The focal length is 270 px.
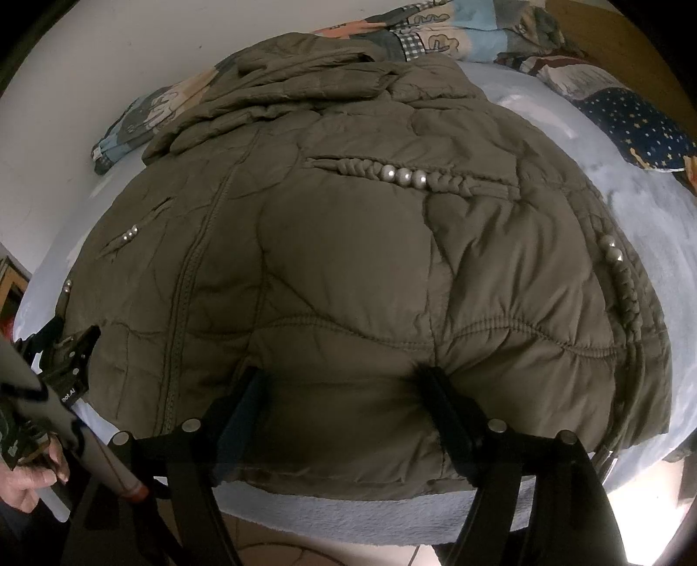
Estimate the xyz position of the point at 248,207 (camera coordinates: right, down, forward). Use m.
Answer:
(-0.061, -0.059, 0.158)

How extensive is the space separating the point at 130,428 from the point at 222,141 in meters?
0.289

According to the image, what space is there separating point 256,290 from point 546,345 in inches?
5.41

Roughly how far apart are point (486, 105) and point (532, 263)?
206 millimetres

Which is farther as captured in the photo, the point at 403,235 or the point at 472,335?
the point at 403,235

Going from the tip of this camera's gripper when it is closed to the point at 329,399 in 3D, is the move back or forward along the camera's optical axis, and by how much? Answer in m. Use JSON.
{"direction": "back", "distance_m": 0.028}

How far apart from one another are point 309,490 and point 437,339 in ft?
0.282

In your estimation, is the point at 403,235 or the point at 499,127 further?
the point at 499,127

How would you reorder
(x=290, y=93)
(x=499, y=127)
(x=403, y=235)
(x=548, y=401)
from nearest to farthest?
1. (x=548, y=401)
2. (x=403, y=235)
3. (x=499, y=127)
4. (x=290, y=93)

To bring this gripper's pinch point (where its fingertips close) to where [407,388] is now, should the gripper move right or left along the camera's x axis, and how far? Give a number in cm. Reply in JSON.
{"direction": "right", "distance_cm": 2.4}

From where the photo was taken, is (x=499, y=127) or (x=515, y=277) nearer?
(x=515, y=277)

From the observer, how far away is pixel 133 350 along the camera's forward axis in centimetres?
13.3

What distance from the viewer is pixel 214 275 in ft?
0.458

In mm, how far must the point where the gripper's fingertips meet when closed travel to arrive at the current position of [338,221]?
76

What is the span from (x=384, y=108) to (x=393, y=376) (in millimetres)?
230

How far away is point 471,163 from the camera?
13.2 cm

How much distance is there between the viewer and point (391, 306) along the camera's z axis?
4.34 inches

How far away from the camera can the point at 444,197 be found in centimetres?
13.0

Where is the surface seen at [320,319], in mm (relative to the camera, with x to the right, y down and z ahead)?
(-10, 8, 115)

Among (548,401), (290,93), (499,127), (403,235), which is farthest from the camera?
(290,93)

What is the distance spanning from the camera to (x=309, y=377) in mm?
107

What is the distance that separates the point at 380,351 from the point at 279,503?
0.097 meters

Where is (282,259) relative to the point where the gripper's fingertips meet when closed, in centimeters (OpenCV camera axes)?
(-3.1, -5.7, 0.2)

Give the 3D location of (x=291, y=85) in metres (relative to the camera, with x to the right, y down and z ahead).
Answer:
(-0.055, -0.228, 0.215)

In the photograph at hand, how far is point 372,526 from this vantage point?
9.3 centimetres

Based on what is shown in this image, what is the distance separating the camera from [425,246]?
0.391 feet

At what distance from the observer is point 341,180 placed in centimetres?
14.7
